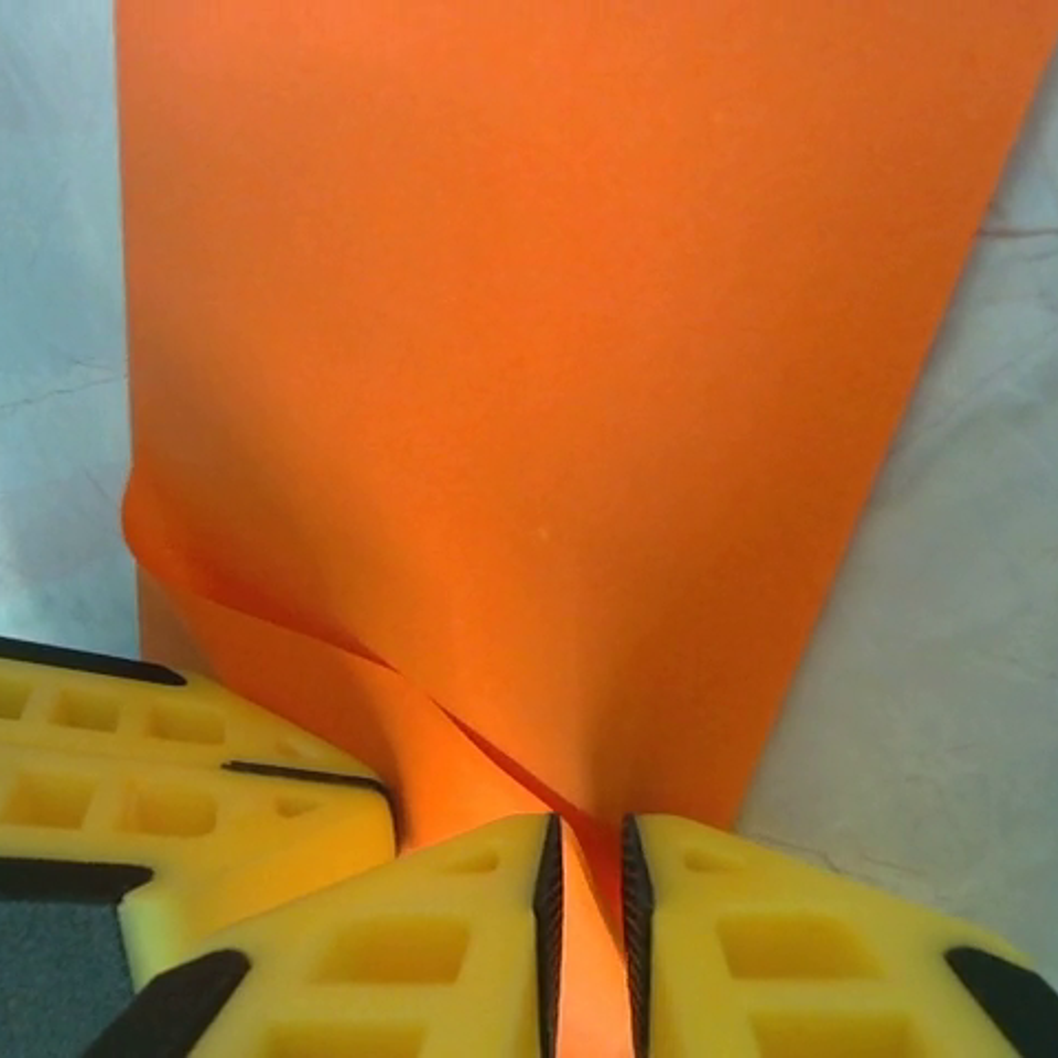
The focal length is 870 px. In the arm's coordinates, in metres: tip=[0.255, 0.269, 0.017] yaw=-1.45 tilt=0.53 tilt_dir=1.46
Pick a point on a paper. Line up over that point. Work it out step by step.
Paper: pixel (545, 331)
Where the gripper would land: (619, 825)
Offset right in the picture: about -0.008 m
Offset up in the picture: about 0.054 m
Picture right, in the arm's axes = (cos(yaw), sin(yaw)) = (cos(-1.45), sin(-1.45)) = (0.121, -0.993)
Picture up, in the arm's axes = (-sin(yaw), cos(yaw)) = (0.993, 0.121)
Move = offset right * picture right + offset up * picture up = -0.008 * (0.121, -0.993) + 0.054 * (0.993, 0.121) = (0.053, 0.014) m
Target = tip + move = (0.255, 0.269) + (0.053, 0.014) = (0.308, 0.283) m
Distance to move = sqrt(0.053^2 + 0.014^2) = 0.055 m
Already lined up (within 0.02 m)? 0.055 >= 0.02, so no
